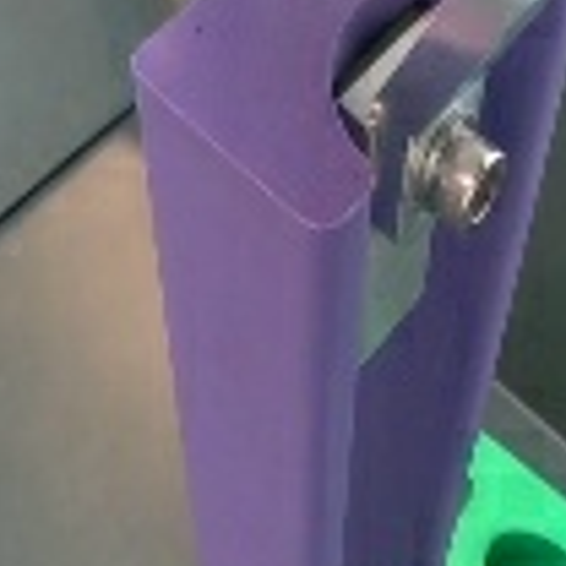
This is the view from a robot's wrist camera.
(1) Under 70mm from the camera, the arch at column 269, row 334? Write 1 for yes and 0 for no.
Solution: 0
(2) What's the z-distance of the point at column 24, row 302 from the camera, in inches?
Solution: 20.0in
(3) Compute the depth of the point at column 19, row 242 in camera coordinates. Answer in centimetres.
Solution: 53.2cm
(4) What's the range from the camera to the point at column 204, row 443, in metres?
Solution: 0.156m
